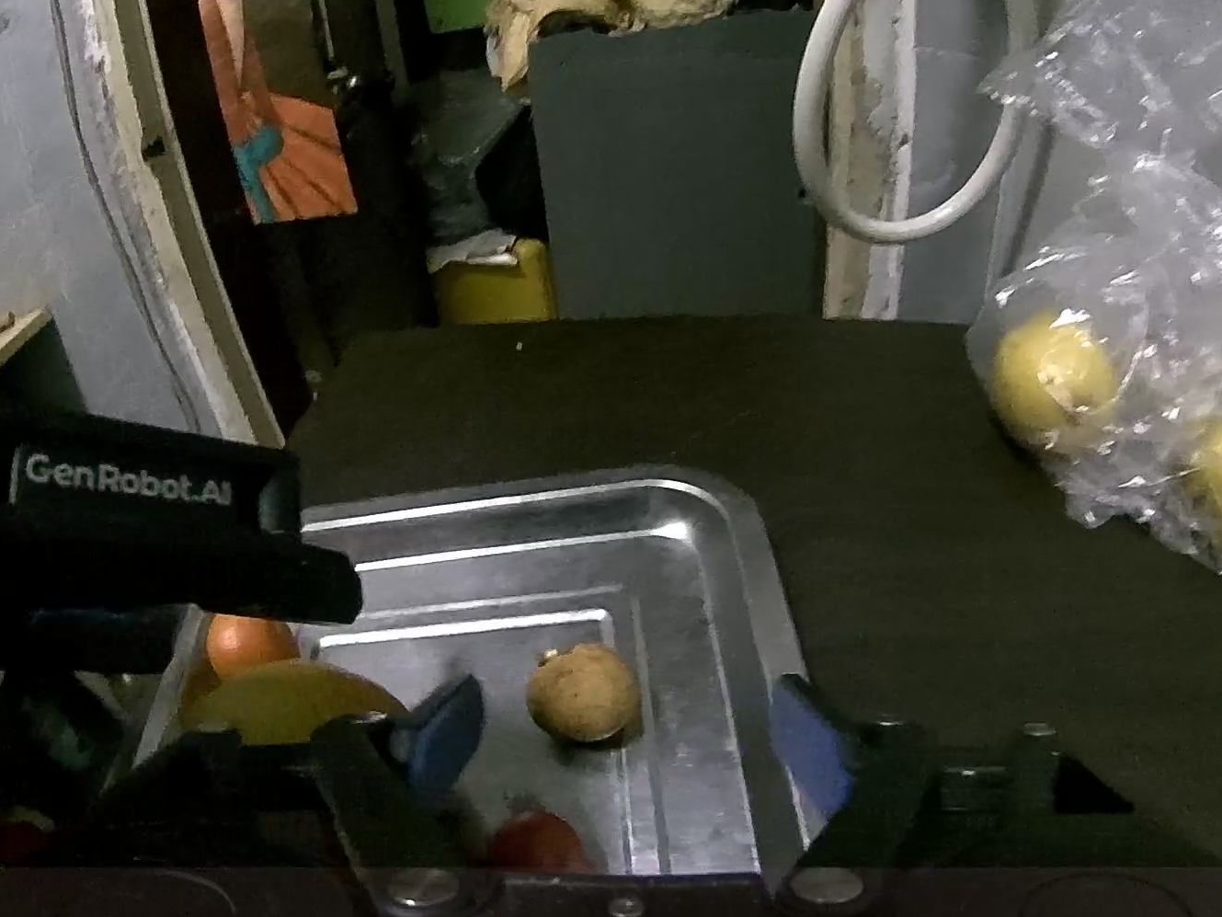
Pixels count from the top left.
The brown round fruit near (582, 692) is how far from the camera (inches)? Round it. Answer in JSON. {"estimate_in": 7}
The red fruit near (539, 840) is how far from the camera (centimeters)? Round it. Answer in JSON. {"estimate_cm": 15}
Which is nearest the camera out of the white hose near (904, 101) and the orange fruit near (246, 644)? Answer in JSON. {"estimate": "orange fruit"}
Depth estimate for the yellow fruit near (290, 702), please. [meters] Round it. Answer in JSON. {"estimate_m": 0.13}
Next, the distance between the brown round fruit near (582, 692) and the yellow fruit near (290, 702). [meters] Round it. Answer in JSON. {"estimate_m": 0.08}
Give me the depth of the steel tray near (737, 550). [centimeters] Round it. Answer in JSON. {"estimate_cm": 21}
